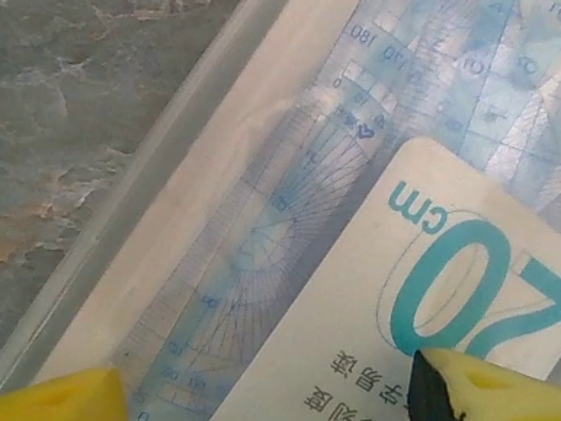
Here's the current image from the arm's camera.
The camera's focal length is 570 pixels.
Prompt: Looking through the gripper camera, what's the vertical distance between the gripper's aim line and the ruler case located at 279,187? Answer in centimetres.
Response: up: 2.9 centimeters

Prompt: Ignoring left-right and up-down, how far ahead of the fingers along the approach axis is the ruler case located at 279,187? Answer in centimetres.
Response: 1.4 centimeters

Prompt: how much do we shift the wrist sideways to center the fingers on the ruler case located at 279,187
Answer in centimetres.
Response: right: 0.2 centimeters

